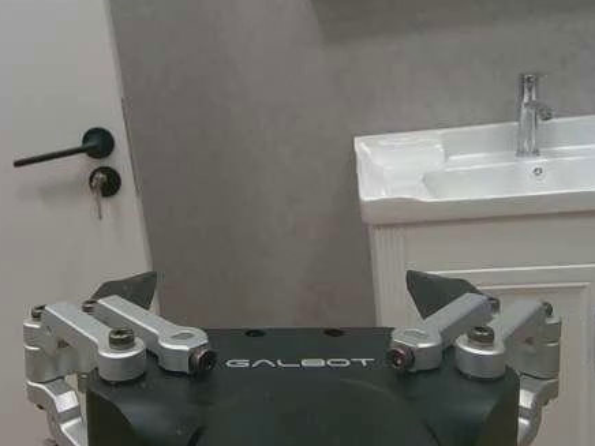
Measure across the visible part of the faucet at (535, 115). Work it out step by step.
True size ≈ 18.3 cm
Edges: (534, 155), (537, 73)
Size in the image = √((537 − 534)² + (155 − 73)²) = 82 px
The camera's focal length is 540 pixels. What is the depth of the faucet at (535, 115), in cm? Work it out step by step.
Distance from the camera = focal length × true size / size in the image = 540 × 18.3 / 82 = 120.5 cm
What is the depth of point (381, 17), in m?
1.256
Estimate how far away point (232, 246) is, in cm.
142.0
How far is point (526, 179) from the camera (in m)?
1.103
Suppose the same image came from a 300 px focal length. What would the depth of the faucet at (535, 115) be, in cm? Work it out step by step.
Distance from the camera = focal length × true size / size in the image = 300 × 18.3 / 82 = 67.0 cm
